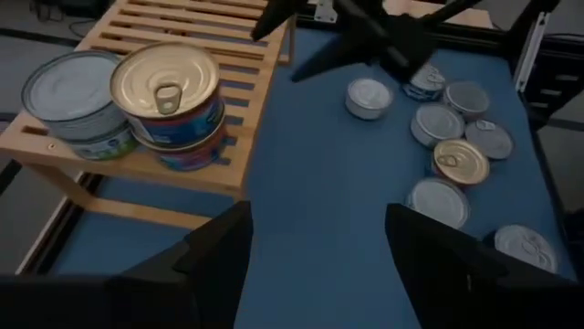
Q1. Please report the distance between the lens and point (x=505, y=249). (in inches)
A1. Estimated at 15.7 inches.

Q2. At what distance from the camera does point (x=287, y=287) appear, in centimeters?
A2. About 39.3 centimeters from the camera.

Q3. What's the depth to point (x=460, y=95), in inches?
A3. It's about 21.7 inches away.

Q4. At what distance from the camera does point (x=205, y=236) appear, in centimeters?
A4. Looks like 7.8 centimeters.

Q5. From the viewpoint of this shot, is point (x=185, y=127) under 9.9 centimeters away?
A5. no

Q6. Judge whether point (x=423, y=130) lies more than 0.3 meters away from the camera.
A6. yes

